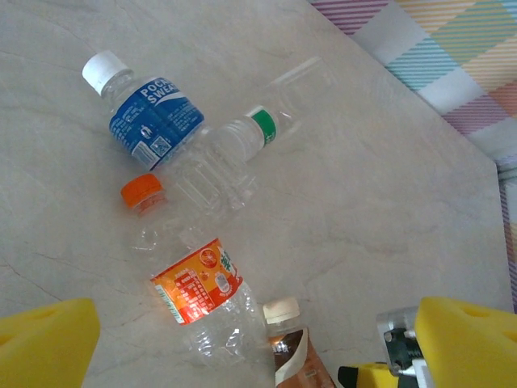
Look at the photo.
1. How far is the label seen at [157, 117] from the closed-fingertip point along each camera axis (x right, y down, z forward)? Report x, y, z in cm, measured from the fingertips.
(-7.1, -9.1, 13.6)
